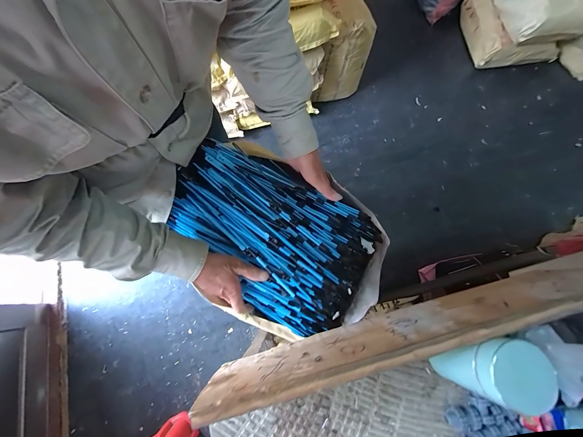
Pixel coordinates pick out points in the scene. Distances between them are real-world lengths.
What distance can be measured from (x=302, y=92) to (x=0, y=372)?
47.00 inches

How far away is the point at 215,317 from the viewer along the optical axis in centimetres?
104.5

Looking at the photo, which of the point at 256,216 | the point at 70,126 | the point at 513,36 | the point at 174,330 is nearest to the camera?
the point at 70,126

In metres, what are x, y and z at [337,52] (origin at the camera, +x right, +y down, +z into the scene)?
(0.194, -0.705, 1.084)

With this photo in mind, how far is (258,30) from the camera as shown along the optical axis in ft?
0.97

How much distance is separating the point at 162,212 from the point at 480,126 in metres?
1.55

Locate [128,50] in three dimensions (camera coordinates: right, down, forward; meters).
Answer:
(-0.105, -0.109, 0.165)

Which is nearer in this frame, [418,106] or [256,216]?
[256,216]

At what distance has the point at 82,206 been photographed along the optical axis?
0.28m

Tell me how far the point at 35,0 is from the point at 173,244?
0.27m

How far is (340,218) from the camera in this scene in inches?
18.06

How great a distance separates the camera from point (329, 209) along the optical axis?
1.504ft

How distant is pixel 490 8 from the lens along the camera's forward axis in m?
1.29

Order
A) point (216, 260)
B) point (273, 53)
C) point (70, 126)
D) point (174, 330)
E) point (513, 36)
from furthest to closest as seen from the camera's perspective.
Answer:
point (513, 36), point (174, 330), point (216, 260), point (273, 53), point (70, 126)

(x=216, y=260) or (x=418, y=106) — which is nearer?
(x=216, y=260)

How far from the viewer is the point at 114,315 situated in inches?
39.83

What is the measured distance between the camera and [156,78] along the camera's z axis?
0.670 ft

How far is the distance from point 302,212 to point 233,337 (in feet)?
2.56

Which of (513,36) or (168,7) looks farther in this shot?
(513,36)

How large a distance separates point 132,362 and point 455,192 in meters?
1.54

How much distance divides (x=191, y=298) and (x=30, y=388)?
552mm

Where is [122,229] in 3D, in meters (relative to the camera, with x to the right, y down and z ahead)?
(-0.202, 0.013, 0.306)

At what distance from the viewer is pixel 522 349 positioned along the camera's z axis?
0.25 metres
